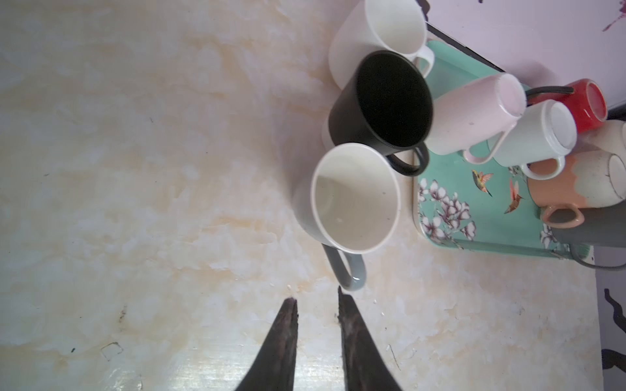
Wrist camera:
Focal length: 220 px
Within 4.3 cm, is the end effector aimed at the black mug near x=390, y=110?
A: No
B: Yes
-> A: No
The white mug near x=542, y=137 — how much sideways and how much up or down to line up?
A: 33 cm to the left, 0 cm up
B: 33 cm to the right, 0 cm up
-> B: 33 cm to the right, 0 cm up
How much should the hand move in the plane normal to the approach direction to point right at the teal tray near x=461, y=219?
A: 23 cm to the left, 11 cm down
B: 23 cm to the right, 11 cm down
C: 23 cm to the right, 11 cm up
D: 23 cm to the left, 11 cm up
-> B: 23 cm to the right, 11 cm down
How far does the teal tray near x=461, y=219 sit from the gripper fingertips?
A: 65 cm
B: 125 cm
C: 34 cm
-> C: 34 cm
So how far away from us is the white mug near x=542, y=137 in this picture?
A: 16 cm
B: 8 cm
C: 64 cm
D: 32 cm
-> D: 32 cm
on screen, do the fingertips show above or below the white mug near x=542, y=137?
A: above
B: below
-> B: below
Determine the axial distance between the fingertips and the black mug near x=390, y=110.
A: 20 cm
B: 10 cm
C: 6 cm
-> A: 20 cm
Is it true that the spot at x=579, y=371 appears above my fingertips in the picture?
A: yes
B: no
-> B: no
